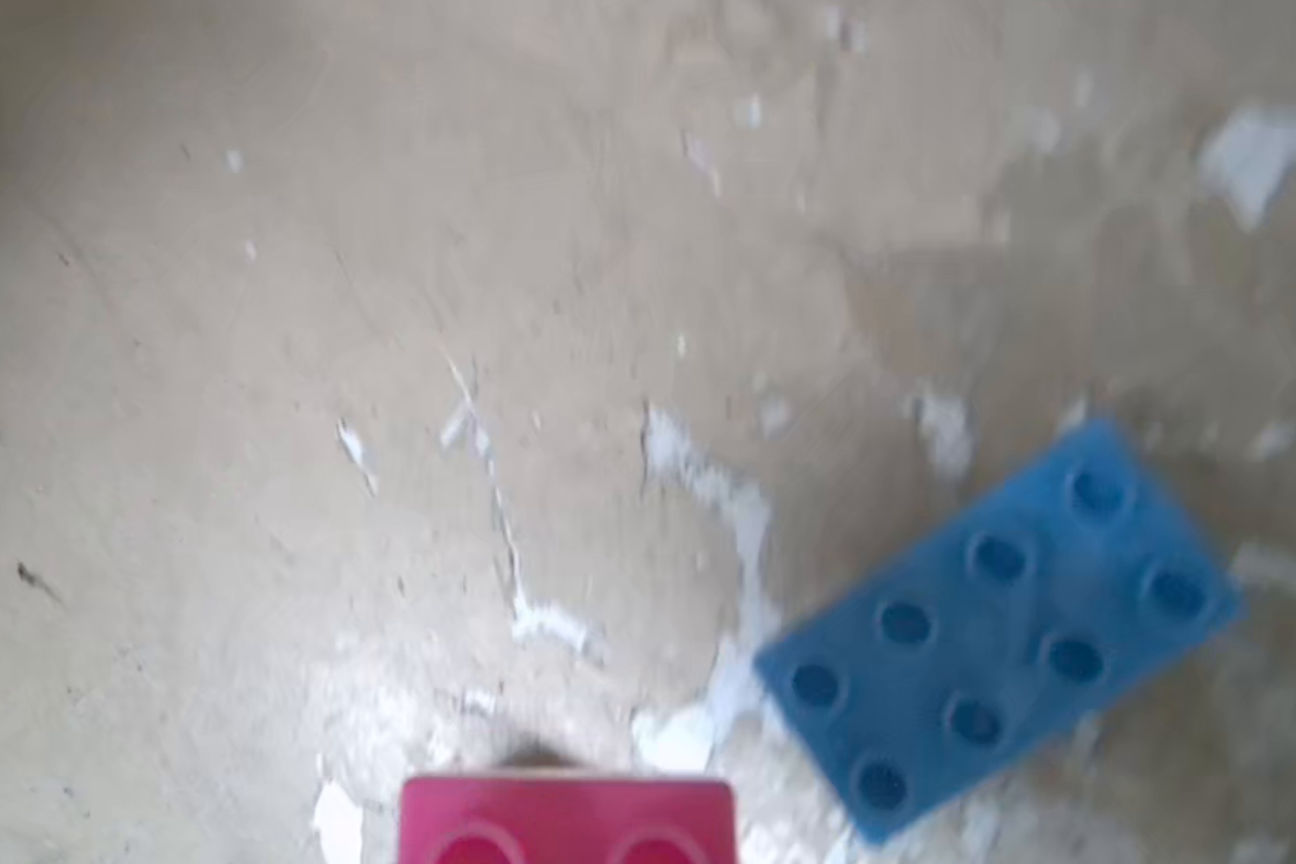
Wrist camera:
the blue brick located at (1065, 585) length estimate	6.3 cm
